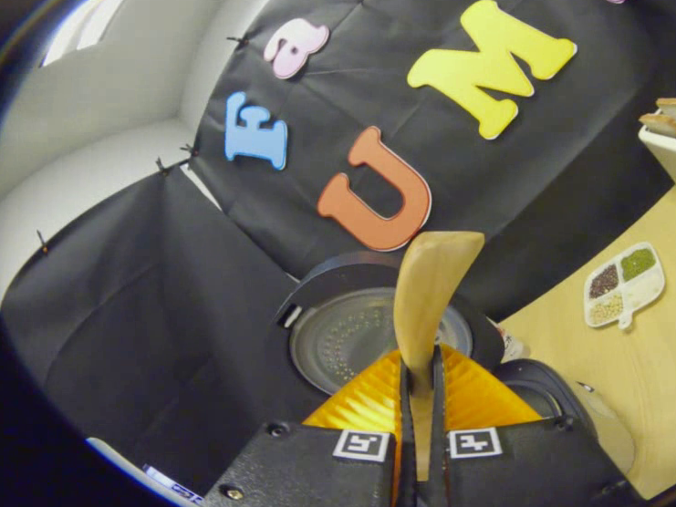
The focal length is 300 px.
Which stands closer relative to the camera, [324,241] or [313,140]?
[313,140]

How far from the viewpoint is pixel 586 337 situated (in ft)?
1.179

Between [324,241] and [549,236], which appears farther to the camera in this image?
[324,241]

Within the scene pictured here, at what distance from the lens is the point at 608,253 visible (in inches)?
17.27

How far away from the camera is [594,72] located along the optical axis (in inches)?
12.69

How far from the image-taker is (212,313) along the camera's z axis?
991mm

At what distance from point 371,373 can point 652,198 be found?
74.9cm

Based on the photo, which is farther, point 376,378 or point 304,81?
point 304,81

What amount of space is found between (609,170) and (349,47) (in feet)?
2.510

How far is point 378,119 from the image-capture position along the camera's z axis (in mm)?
677

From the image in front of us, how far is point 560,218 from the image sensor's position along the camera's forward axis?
513 mm

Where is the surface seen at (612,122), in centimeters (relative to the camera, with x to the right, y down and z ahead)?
(56.0, -31.8, 35.2)

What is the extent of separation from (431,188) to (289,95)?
555mm

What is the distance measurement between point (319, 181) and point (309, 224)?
0.159 metres

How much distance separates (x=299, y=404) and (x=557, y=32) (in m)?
1.379

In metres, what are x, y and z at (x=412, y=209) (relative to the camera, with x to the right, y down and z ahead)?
(0.188, -0.128, 0.719)

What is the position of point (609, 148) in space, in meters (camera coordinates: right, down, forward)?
(0.564, -0.256, 0.382)

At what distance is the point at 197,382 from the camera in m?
0.793

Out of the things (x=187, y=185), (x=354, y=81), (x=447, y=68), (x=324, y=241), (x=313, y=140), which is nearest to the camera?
(x=447, y=68)

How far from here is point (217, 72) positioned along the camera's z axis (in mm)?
928

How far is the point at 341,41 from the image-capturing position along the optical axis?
63.1cm

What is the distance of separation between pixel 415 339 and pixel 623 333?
454 mm

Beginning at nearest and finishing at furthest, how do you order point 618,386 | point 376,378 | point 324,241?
1. point 376,378
2. point 618,386
3. point 324,241
